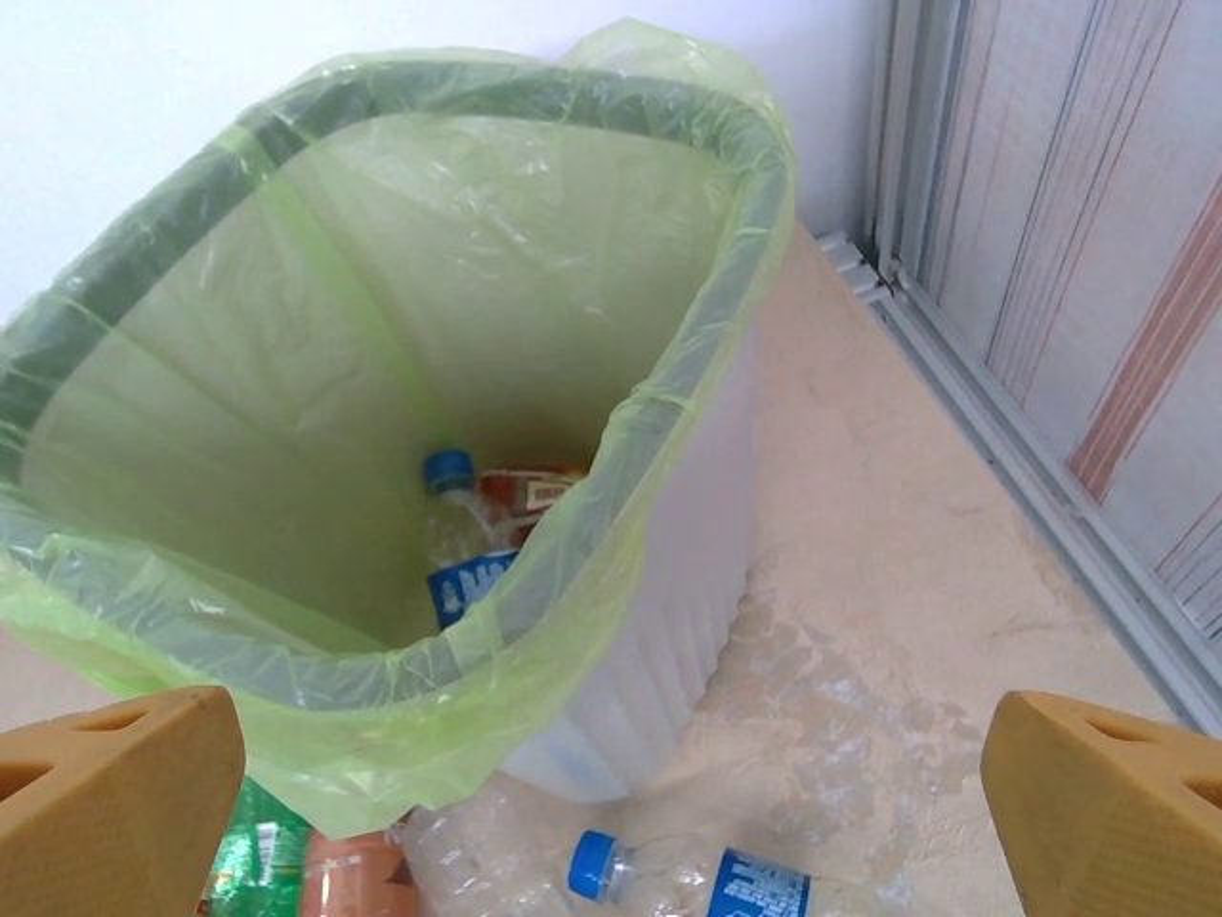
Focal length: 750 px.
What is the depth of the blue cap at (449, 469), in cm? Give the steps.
Physical size ≈ 3.0 cm
Opposite edges: (425, 474), (472, 465)
Size in the image = √((472 - 425)² + (474 - 465)²) = 48 px
Depth = focal length × physical size / size in the image = 750 × 3.0 / 48 = 46.9 cm
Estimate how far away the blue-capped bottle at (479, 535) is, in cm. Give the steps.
Physical size ≈ 5.4 cm
Opposite edges: (424, 541), (511, 532)
Size in the image = √((511 - 424)² + (541 - 532)²) = 87 px
Depth = focal length × physical size / size in the image = 750 × 5.4 / 87 = 46.6 cm
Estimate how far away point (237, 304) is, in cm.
33.8
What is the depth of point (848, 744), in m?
0.42
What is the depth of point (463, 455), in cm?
47.4
